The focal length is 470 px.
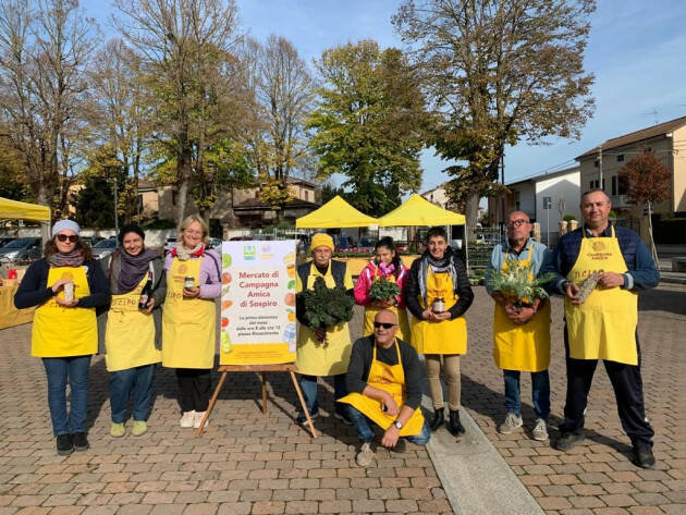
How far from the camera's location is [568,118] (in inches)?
814

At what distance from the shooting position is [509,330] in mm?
4180

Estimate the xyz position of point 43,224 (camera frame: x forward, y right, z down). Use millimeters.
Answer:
(13602, -8603, -937)

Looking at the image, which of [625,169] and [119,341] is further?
[625,169]

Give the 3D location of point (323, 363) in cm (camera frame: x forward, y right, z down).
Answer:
(436, -18, 97)

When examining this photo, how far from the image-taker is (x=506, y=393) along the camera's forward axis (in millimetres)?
4328

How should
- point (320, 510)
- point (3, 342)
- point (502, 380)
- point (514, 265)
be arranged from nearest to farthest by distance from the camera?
1. point (320, 510)
2. point (514, 265)
3. point (502, 380)
4. point (3, 342)

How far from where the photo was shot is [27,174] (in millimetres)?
25125

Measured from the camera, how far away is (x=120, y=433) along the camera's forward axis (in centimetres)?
430

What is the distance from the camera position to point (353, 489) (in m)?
3.35

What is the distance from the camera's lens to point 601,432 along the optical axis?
4219mm

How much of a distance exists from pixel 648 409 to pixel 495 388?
1530 mm

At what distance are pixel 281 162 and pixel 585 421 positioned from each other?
3421 centimetres

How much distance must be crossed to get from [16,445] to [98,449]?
774 millimetres

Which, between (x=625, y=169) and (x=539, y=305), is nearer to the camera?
(x=539, y=305)

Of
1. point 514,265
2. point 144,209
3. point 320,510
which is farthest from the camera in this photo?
point 144,209

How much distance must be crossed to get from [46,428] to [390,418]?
11.0 ft

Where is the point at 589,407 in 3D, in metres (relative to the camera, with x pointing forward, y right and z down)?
(4.85, 2.52, 1.54)

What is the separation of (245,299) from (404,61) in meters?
20.3

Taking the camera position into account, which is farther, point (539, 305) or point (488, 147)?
point (488, 147)

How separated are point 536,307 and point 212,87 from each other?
25.2 meters

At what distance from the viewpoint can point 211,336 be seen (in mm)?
4508

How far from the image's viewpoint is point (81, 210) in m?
43.3
